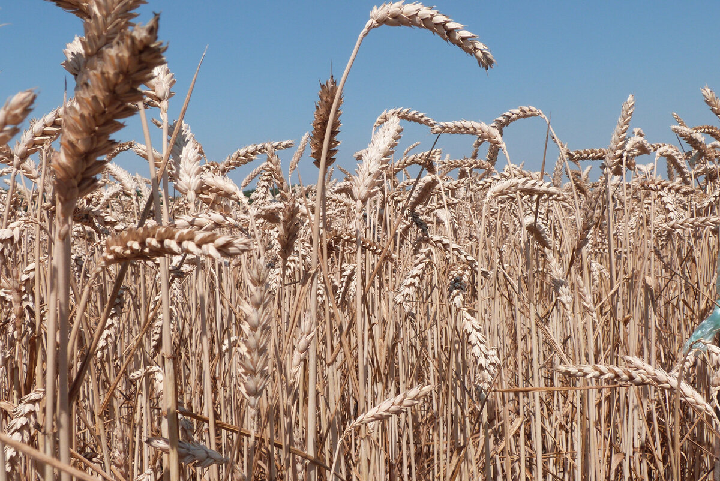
Question: Check the length of the drooping wheat ear seen at (102, 108). I need it in centimetres.
Answer: 10.0 centimeters

Question: From end to end, how long is the golden wheat ear seen at (323, 123)? I need it in centimetres.
Answer: 7.1 centimeters

Question: Depth-wise, which is further back, the golden wheat ear seen at (323, 123) or the drooping wheat ear seen at (102, 108)?
Answer: the golden wheat ear

